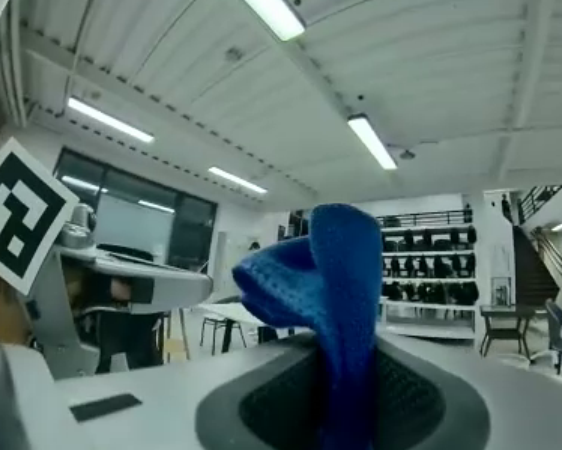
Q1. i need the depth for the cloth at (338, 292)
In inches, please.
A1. Roughly 3.6 inches.

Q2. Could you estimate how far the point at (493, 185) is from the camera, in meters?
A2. I'd estimate 2.436 meters.

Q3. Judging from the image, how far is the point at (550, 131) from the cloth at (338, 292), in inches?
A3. 130.0 inches or so.

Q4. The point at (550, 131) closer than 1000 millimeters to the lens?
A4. no

